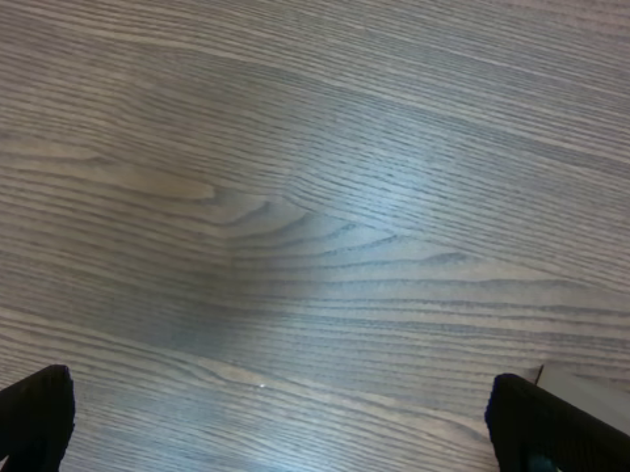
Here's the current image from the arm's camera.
From this vantage point, how far off is pixel (66, 303) (mm)? Digits only. Answer: 292
camera to pixel (278, 72) distance pls
Use mm. Digits only. Answer: 293
Looking at this photo, what's the depth of pixel (112, 332) (mm)? Digits only. Answer: 297
Give me the range from the camera to pixel (372, 379). Use mm. Digits only. Answer: 320
Depth reading at pixel (29, 279) (mm)? Digits only. Answer: 288
Tell me how far into the scene pixel (145, 235) sits, measured from the camera. Use mm. Digits only. Answer: 294
Distance of pixel (145, 235) relative to pixel (278, 72) (mm)? Digits only. Answer: 147
